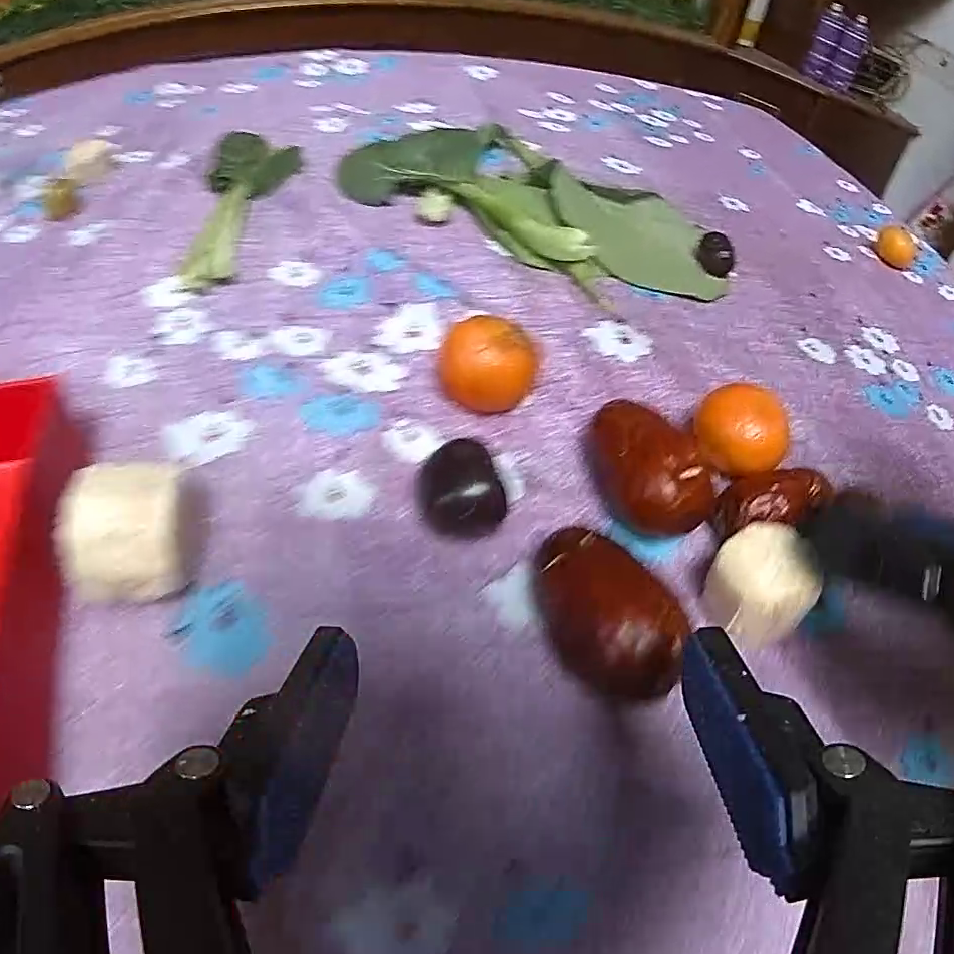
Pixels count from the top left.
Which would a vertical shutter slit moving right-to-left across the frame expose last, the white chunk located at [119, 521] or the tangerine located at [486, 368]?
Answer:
the white chunk
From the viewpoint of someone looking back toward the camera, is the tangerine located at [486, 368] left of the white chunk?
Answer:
yes
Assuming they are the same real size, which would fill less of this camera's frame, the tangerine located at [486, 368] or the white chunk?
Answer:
the tangerine
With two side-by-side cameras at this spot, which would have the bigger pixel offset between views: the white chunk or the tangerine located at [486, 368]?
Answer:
the white chunk
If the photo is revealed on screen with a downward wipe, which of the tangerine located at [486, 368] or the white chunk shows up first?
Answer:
the tangerine
